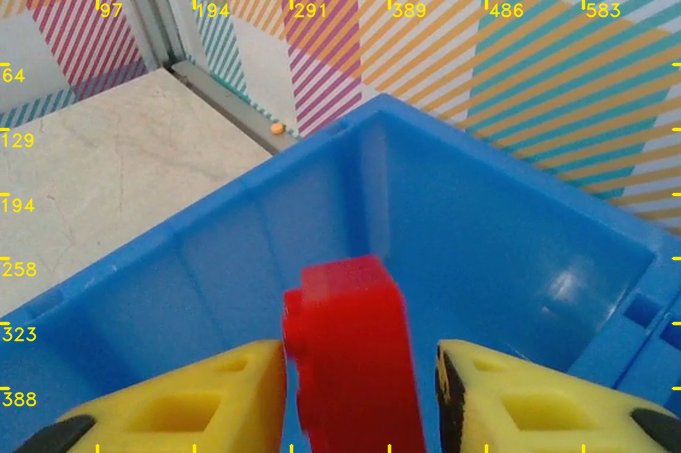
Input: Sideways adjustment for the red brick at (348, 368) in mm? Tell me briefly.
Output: 2mm left, more or less.
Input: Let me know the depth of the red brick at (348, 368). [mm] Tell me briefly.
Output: Looks like 81mm.
